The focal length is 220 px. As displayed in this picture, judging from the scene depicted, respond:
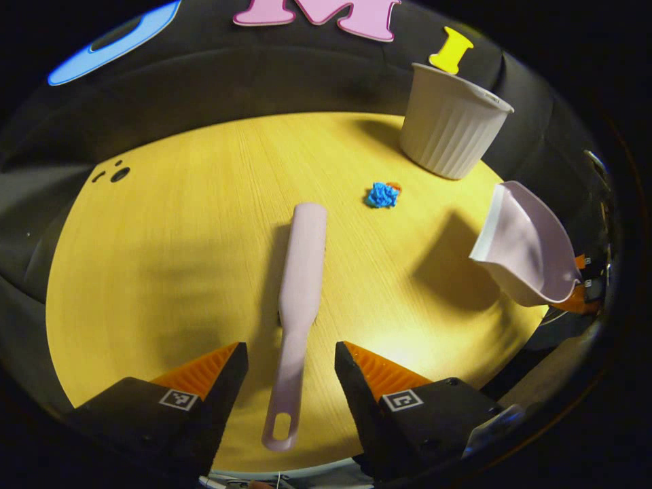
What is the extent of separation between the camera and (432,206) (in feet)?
1.125

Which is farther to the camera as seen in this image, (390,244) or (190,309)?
(390,244)

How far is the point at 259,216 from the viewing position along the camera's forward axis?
27.1 cm

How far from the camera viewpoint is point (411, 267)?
26.8cm

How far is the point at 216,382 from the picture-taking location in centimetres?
8.2

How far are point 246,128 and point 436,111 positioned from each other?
15.96 inches

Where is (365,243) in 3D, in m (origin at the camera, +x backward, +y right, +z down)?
(-0.275, 0.050, -0.002)

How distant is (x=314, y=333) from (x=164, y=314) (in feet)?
0.547

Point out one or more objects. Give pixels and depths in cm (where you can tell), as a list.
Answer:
- round yellow wood-grain desktop (179, 272): 20.8 cm
- white ribbed plastic garbage bin (449, 125): 31.7 cm
- small pale pink plastic broom (298, 299)
- pale lilac plastic dustpan (526, 248)

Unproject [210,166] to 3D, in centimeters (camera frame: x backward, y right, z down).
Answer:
(-31.1, -19.2, -15.5)

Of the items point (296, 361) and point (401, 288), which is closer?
point (296, 361)

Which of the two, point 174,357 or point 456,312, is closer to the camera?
point 174,357

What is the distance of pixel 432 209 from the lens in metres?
0.338

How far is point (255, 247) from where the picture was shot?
247 millimetres

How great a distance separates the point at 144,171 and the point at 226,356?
1.335ft

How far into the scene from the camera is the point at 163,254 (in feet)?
0.703

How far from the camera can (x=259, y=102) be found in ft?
1.229

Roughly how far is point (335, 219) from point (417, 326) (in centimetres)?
18.8
